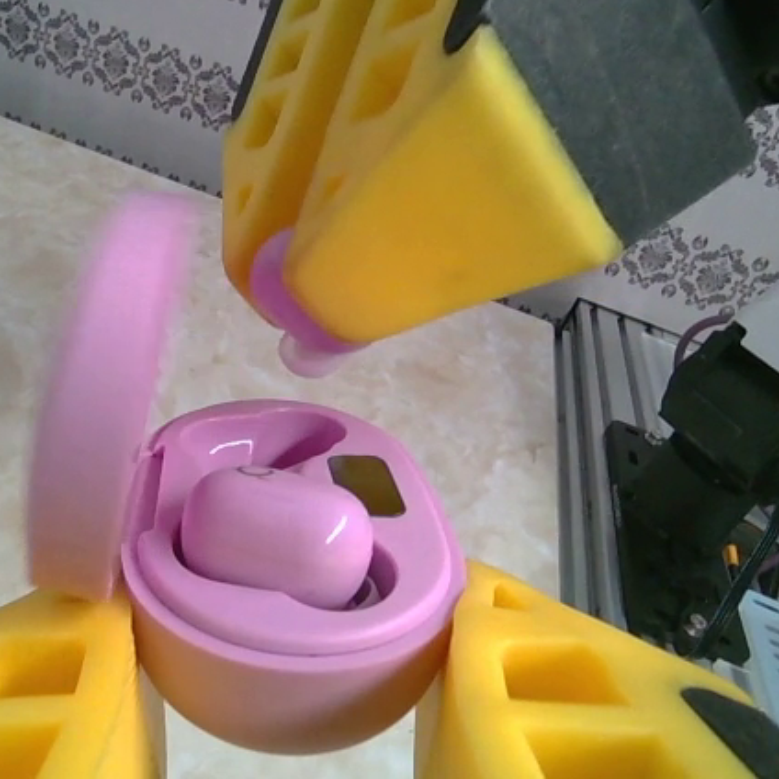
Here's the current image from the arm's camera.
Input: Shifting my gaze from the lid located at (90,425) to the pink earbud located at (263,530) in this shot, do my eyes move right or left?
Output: Right
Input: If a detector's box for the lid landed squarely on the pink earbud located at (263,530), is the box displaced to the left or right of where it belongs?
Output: Right
